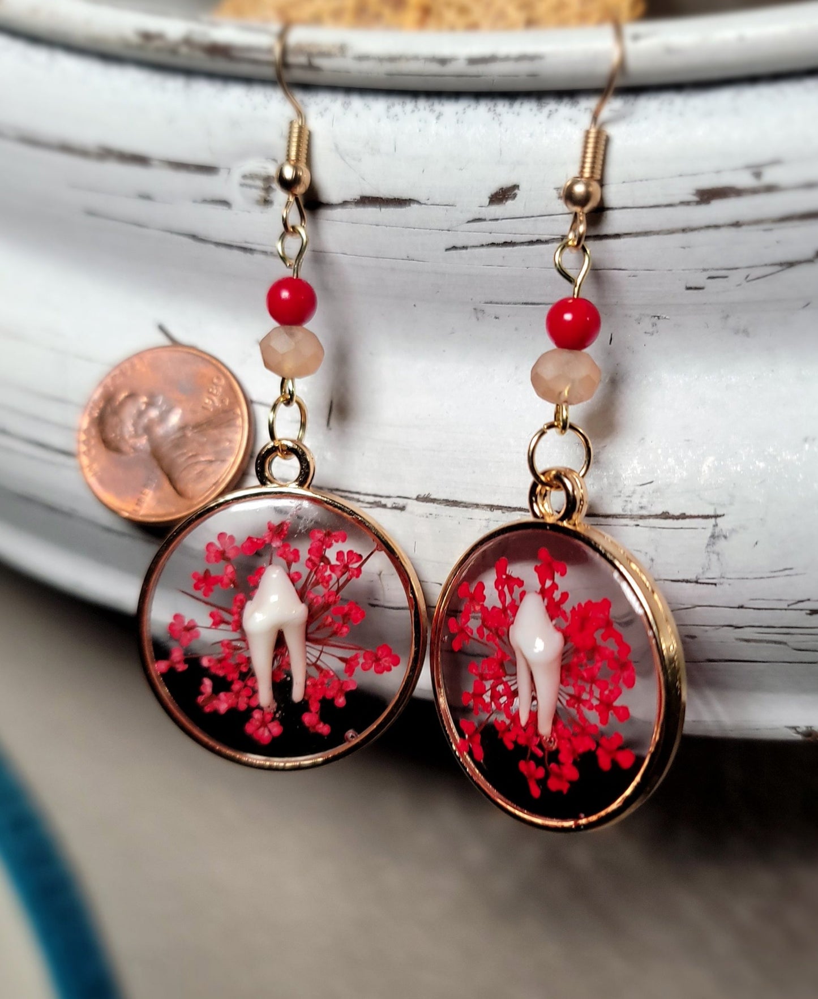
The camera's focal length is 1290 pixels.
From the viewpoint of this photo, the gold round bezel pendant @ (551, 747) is 13.6 cm away.
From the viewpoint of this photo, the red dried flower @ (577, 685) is 13.5 cm away.
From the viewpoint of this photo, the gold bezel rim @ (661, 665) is 12.9 cm away.
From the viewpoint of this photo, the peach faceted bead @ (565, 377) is 13.4 cm away.
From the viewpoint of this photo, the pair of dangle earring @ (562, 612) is 13.5 cm away.
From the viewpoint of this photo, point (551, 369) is 13.4 cm away.
